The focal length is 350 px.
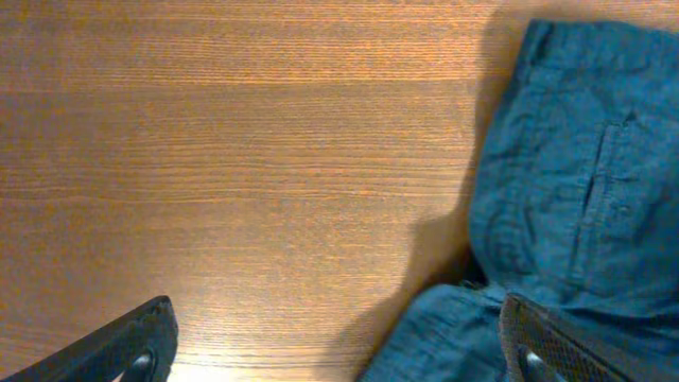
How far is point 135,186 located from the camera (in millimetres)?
321

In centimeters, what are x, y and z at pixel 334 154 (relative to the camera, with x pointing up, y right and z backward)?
(3.4, -0.6, -31.4)

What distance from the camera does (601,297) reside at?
1.016 feet

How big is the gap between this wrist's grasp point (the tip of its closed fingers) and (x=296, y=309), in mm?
246

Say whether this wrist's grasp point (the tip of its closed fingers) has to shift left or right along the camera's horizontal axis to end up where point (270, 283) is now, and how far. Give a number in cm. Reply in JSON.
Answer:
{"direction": "left", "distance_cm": 6.6}

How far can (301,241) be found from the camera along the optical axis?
0.320 metres

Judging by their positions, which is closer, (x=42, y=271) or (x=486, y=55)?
(x=486, y=55)

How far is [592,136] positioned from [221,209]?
33.8 cm

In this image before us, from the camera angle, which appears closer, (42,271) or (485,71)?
(485,71)

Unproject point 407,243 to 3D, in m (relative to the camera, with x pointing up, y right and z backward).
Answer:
(-0.048, 0.061, -0.318)

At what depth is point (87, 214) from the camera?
32.4cm

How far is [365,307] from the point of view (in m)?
0.323

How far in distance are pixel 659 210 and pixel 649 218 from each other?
10mm

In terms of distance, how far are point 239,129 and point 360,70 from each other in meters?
0.122

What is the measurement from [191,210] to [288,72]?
155 mm

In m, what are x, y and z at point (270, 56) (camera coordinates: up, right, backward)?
(0.121, -0.064, -0.309)

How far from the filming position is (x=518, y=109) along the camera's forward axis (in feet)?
0.977

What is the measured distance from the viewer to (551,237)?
30.7cm

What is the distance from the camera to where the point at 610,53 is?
0.943 feet

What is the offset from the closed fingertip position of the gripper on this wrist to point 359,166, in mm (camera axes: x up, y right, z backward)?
(57, 17, -219)

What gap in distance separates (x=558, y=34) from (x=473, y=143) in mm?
112

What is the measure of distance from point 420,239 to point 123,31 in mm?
332

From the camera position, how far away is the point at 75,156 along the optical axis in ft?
1.051

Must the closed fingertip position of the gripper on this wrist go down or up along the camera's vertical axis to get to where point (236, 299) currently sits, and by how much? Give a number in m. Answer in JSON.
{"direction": "down", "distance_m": 0.069}
